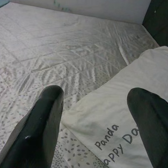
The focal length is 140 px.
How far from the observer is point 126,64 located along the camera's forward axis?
0.794 metres

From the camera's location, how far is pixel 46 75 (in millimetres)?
619

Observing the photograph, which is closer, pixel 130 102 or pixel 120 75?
pixel 130 102

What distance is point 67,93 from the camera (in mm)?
562

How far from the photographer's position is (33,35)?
874mm

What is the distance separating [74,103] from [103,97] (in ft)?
0.477

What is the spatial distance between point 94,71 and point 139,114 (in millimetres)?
614

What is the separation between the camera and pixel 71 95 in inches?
21.87

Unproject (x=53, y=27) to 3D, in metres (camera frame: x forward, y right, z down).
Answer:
(1.011, -0.216, -0.399)

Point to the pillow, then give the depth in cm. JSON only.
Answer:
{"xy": [128, 149], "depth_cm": 34.4}

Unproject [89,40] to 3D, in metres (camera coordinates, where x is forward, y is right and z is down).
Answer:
(0.949, 0.034, -0.292)

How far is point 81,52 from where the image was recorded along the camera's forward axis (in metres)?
0.818

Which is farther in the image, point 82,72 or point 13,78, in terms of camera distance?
point 82,72

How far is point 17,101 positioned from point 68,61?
0.328 m

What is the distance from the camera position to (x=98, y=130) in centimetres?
38.3

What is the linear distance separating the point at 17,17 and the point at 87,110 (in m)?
0.986

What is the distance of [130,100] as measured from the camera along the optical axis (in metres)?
0.107

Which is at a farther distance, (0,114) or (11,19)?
(11,19)
